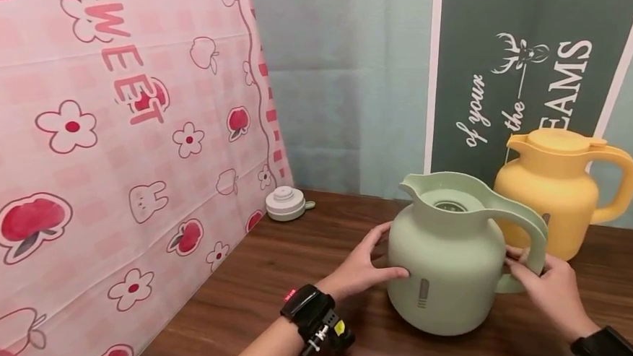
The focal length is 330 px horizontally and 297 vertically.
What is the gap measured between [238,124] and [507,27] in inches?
20.65

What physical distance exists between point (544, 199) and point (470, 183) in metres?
0.169

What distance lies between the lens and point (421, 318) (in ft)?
1.526

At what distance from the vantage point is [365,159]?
778 millimetres

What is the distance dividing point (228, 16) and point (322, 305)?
1.770 feet

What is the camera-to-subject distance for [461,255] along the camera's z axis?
39.9cm

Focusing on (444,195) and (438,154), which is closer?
(444,195)

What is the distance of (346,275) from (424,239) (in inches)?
4.73

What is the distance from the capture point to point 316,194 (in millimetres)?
845

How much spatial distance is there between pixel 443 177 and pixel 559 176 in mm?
209

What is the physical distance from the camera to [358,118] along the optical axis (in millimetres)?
713

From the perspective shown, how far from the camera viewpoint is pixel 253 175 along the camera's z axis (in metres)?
0.746

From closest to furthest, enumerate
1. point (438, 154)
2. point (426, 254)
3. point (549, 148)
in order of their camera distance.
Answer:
point (426, 254) → point (549, 148) → point (438, 154)

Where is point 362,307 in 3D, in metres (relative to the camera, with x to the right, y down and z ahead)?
(0.076, 0.231, 0.553)

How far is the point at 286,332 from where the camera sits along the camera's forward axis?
42.3 centimetres

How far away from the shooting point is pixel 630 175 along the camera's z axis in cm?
45.9

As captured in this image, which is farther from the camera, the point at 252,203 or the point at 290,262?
the point at 252,203

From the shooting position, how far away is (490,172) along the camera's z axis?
0.683 m

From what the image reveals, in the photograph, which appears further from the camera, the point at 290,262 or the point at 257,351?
the point at 290,262

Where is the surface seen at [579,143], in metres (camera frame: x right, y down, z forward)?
(0.412, -0.059, 0.474)

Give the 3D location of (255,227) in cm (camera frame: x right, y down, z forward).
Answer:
(-13.3, 11.9, 77.4)

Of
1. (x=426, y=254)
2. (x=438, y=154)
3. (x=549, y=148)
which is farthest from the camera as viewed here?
(x=438, y=154)

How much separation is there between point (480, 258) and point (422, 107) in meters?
0.379
